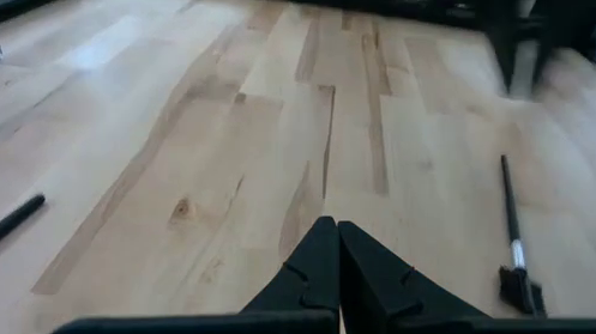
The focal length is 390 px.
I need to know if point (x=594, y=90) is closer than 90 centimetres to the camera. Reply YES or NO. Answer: YES.
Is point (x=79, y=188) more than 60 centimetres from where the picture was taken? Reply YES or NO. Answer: NO.
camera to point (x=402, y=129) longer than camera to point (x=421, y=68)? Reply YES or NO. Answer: NO.
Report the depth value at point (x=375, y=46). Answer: Roughly 49.5 centimetres.
